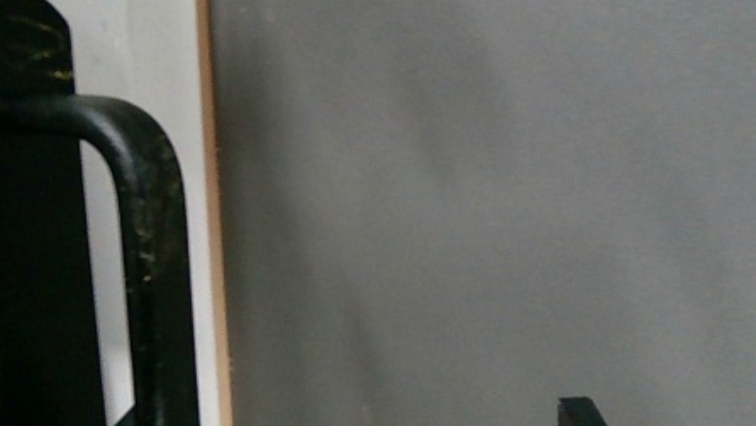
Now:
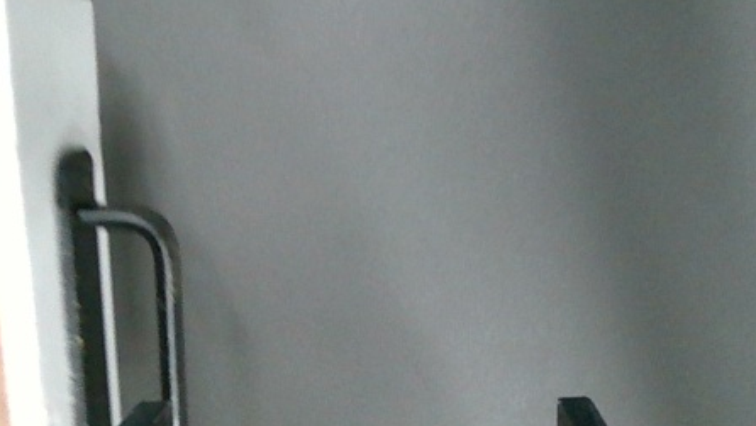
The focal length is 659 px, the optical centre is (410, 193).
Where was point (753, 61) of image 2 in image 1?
out of view
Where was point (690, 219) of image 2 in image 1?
out of view
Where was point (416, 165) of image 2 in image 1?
out of view
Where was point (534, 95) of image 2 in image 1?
out of view
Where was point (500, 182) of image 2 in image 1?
out of view
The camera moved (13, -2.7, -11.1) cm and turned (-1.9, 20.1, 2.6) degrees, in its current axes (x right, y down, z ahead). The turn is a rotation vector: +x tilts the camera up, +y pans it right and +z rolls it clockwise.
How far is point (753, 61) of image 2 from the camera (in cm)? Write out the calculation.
Match in image 1: out of view, so can't triangulate
Depth ≈ 38.5 cm
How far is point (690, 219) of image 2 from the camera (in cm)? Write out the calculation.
Match in image 1: out of view, so can't triangulate
Depth ≈ 40.1 cm
